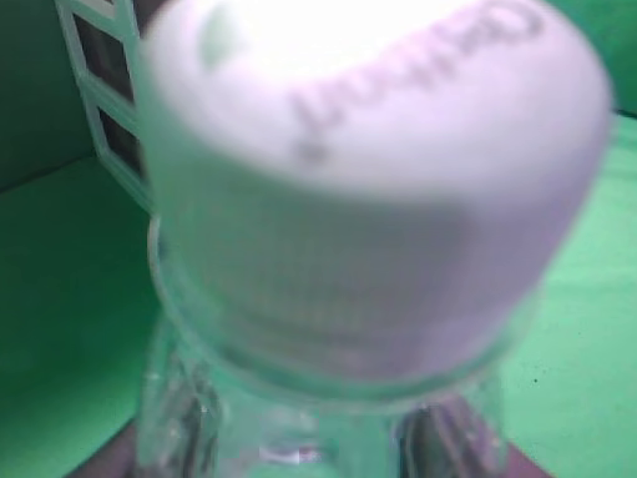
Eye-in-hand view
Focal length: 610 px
[request] Looking at this photo, would you say the surface at column 567, row 282 is nearer to the camera than the surface at column 586, row 402?
[A] Yes [B] No
[reply] B
[request] What's the camera depth reading for the surface at column 109, row 155?
[A] 33.6 centimetres [B] 69.6 centimetres
[reply] B
[request] Can you tell how far the surface at column 605, row 393 is from the camera?
[A] 43.7 centimetres [B] 20.9 centimetres
[reply] A
[request] Say which is more distant from the camera: the surface at column 554, row 448 or the surface at column 23, row 71.
[A] the surface at column 23, row 71 [B] the surface at column 554, row 448
[reply] A
[request] Could you estimate how far the surface at column 52, row 61 is from the camera?
[A] 64.2 centimetres [B] 32.1 centimetres
[reply] A
